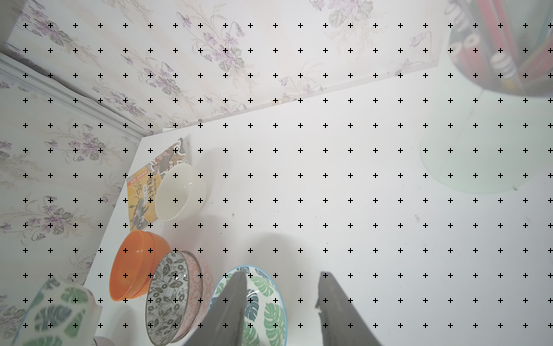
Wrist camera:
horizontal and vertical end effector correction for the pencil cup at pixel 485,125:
14.0 cm right / 5.5 cm up.
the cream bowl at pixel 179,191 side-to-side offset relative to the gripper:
22.8 cm left.
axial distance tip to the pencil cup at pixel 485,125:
7.0 cm.
